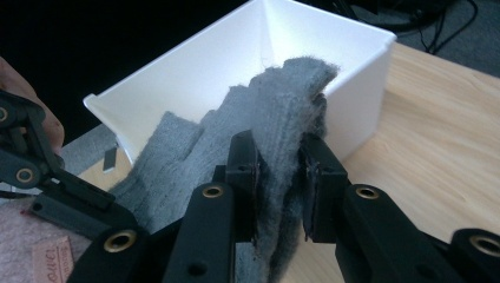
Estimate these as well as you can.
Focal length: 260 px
the spot at pixel 179,21 z-depth (centimeters) ... 124.6
the box near 236,53 to the spot at pixel 244,172 straight line (centimeters) ... 35.7
nearer the camera, the spot at pixel 105,224 or the box near 236,53 ... spot at pixel 105,224
lens-to-spot at pixel 244,172 distance (centimeters) ... 7.4
camera distance difference the spot at pixel 306,38 vs the spot at pixel 277,185 (centimeters) ... 25.9
distance from the spot at pixel 277,185 to the spot at pixel 306,38 (centimeters) ... 30.9
